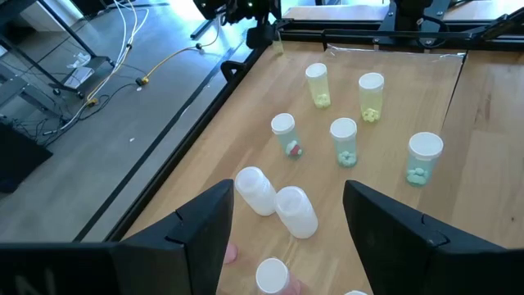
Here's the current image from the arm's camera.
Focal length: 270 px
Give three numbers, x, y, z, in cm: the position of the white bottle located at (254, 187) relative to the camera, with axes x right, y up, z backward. (-1.0, -3.7, -26.7)
